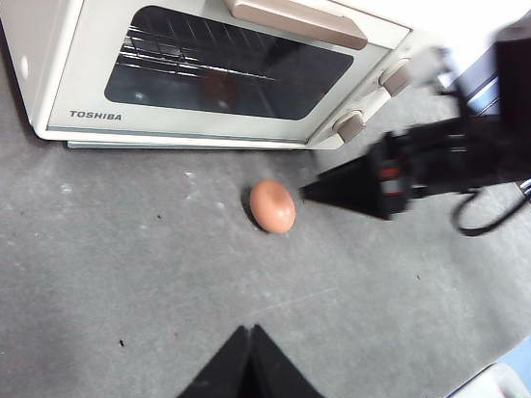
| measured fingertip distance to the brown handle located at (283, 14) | 24.4 cm. |
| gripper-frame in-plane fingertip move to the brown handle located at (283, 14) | Right 2.1 cm / up 10.4 cm. |
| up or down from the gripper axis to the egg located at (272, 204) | Down. |
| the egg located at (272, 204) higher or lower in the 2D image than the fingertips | Higher. |
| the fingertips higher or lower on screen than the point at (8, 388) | Higher. |
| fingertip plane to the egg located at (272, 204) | 33.2 cm. |
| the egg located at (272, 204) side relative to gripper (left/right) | Right. |
